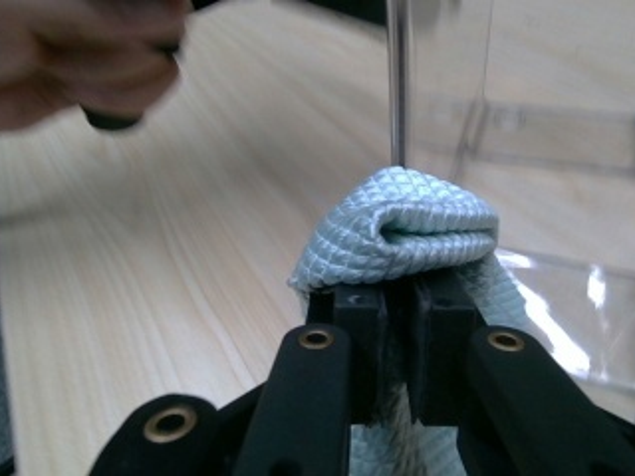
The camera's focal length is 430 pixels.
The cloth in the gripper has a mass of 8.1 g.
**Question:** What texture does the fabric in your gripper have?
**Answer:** It has a raised, quilted texture of small diamond-like cells.

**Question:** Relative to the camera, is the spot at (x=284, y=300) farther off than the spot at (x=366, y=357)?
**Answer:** yes

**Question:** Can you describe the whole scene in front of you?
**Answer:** Your black gripper jaws are closed on a folded light blue cloth in the middle of the view. Behind it is a pale wood-grain surface, with a thin metal rod and a clear plastic structure towards the right. At the upper left, a blurred hand is holding something dark.

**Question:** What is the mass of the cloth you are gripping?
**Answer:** The cloth has a mass of 8.1 g.

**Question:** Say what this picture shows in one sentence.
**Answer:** Your black gripper is holding a folded pale blue cloth above a light wood-grain surface, with a clear plastic object and a blurry hand nearby.

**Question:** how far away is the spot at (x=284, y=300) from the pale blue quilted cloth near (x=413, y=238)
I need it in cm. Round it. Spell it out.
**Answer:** ten centimetres

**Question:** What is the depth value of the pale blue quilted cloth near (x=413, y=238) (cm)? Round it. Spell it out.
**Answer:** nine centimetres

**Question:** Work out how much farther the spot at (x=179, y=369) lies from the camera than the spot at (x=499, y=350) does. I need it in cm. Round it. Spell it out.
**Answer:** eleven centimetres

